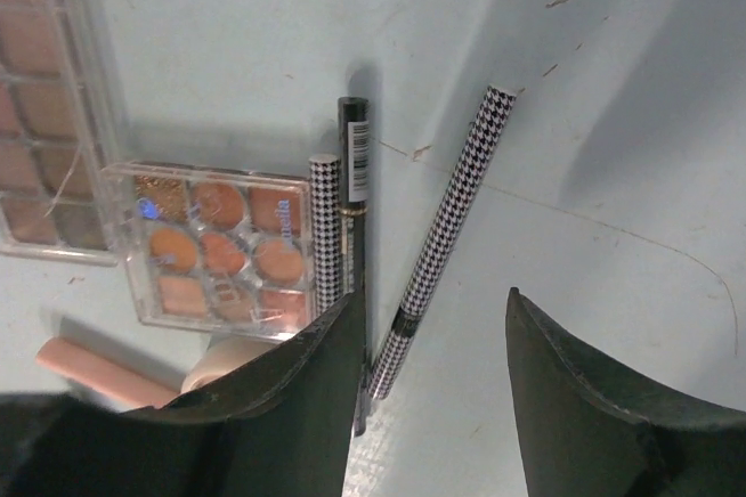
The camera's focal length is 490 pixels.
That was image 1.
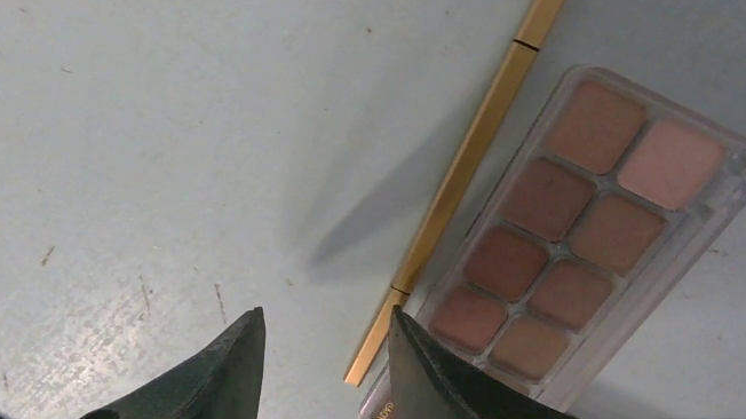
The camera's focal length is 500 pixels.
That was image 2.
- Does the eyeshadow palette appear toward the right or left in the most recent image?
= right
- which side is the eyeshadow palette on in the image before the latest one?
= left
